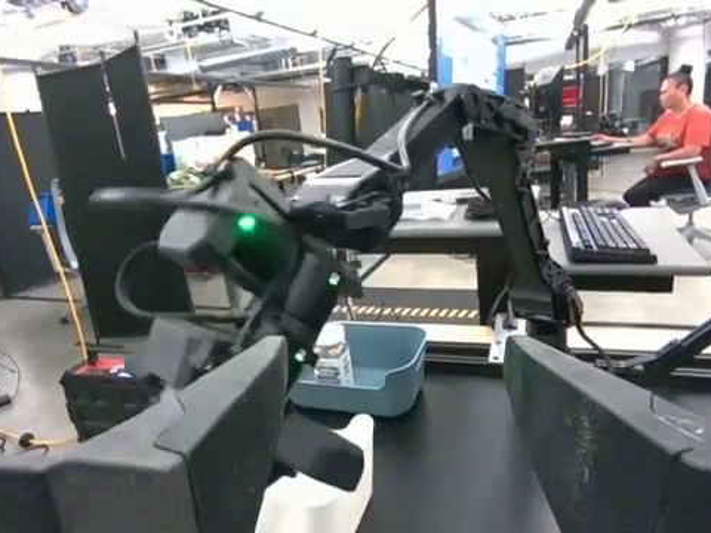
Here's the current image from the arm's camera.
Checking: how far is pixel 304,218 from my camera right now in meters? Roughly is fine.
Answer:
0.34 m
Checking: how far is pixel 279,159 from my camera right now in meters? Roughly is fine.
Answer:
5.14 m
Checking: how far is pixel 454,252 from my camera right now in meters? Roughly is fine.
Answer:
1.05 m
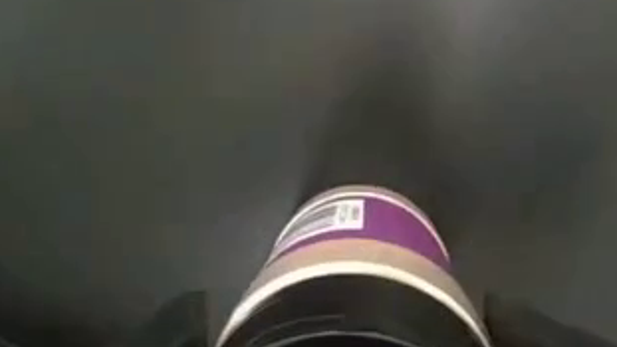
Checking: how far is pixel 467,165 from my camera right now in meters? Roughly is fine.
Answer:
0.19 m
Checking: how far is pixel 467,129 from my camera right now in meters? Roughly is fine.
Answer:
0.18 m
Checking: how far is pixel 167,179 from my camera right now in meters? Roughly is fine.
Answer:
0.19 m
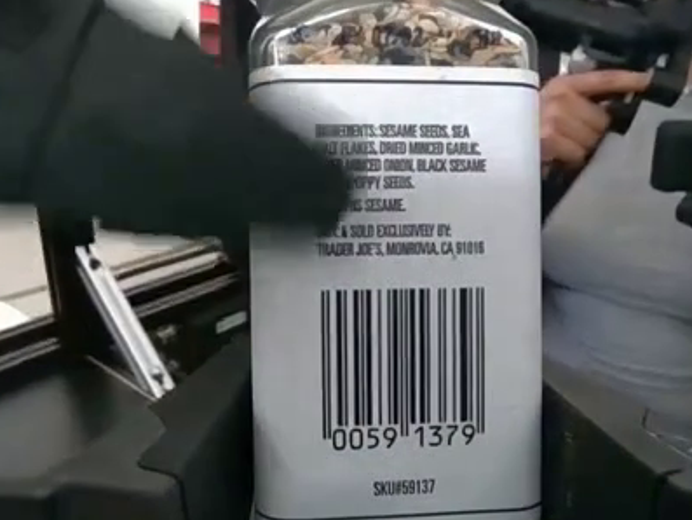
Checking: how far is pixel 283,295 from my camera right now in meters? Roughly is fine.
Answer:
0.08 m
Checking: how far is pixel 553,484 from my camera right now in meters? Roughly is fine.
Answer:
0.08 m
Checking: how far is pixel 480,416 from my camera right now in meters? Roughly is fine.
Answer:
0.08 m
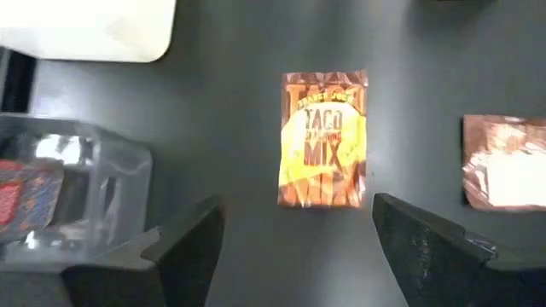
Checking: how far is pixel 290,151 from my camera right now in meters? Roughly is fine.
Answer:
0.25 m
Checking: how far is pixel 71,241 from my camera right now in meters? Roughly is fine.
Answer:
0.29 m
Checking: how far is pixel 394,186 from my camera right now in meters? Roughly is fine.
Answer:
0.24 m
